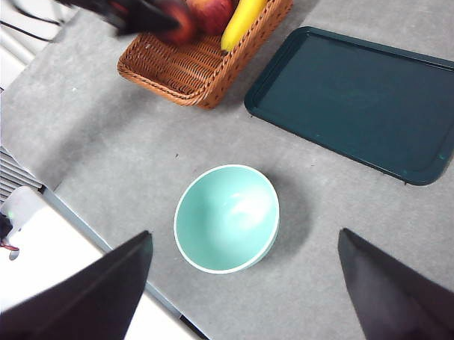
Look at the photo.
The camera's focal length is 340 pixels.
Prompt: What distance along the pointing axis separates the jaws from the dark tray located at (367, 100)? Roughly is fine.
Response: ~31 centimeters

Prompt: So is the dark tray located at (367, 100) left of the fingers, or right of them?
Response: right

